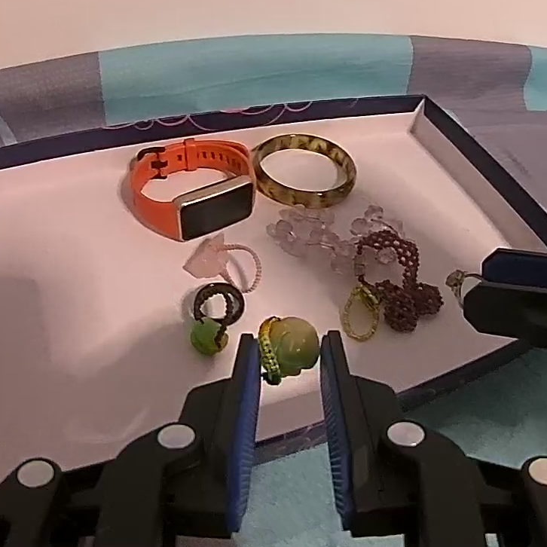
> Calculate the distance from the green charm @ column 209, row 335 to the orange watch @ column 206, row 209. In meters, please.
0.065m
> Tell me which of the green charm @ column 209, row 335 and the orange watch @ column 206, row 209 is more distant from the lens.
The orange watch
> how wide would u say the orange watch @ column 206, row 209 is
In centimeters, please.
6.1cm
